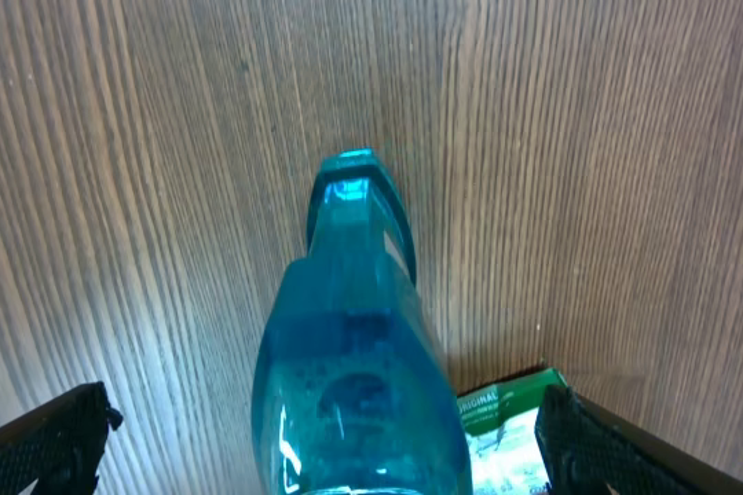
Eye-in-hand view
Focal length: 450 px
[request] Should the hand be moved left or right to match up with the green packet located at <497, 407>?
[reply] The green packet located at <497, 407>? right.
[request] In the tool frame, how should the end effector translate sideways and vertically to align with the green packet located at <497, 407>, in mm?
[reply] The gripper should go 81 millimeters right and 86 millimeters down.
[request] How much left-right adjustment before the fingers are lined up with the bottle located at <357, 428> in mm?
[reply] Probably 6 millimeters right.
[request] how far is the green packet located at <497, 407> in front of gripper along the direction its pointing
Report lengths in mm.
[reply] 83 millimeters forward.
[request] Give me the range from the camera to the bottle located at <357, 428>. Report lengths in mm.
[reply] About 66 millimeters from the camera.
